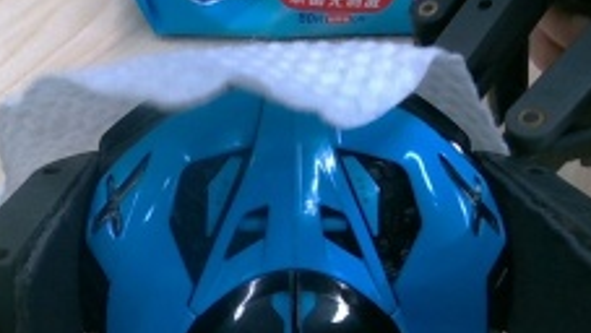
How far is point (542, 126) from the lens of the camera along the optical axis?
12.4 cm

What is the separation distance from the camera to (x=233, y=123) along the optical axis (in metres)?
0.079

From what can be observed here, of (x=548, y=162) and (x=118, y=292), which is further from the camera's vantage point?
(x=548, y=162)

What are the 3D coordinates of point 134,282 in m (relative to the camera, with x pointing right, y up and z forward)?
(-0.022, -0.016, 0.074)

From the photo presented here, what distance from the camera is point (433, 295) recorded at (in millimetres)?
78

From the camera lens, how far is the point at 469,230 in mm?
80

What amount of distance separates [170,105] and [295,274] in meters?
0.030

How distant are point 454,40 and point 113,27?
0.198m

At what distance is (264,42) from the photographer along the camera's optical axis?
0.299 m

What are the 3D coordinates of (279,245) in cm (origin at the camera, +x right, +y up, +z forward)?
(-0.2, -1.0, 7.4)

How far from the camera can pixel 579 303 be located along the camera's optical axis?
73 millimetres

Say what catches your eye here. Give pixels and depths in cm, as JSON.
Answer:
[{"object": "blue toy car", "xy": [292, 243], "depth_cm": 7.4}]

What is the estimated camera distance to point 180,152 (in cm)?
7.8

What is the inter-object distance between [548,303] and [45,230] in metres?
0.066

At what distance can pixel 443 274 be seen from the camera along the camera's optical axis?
79mm

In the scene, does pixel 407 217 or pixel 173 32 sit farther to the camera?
pixel 173 32

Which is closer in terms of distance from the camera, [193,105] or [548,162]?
[193,105]

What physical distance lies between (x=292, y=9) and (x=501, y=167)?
8.49 inches
